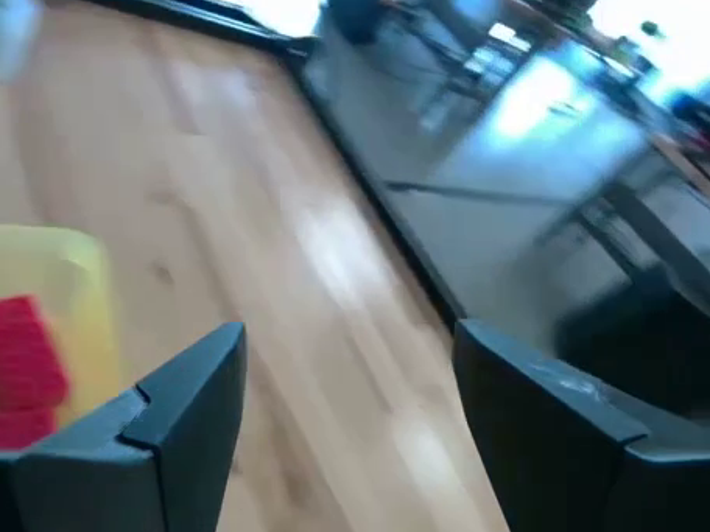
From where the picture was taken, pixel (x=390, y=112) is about 3.0 meters away.
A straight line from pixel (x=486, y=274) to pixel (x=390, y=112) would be 1.2 meters long.
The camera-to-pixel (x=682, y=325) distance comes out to 2.1 meters.
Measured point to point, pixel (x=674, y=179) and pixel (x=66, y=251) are 3.0 meters apart.
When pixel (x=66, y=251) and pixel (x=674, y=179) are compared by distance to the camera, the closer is pixel (x=66, y=251).
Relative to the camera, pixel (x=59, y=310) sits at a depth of 0.3 meters.
